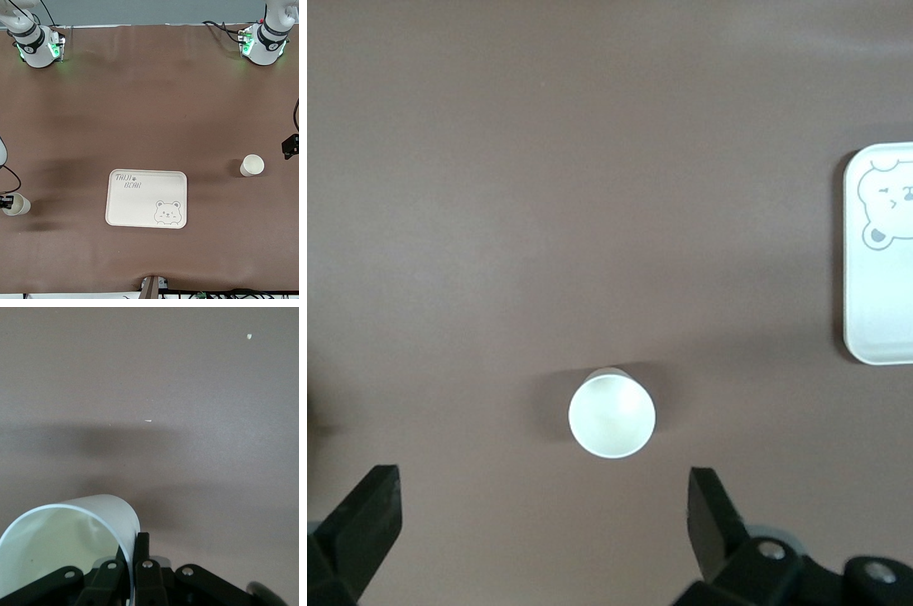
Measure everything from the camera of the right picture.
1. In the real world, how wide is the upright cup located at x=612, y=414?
7.8 cm
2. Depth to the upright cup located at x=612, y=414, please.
44.9 cm
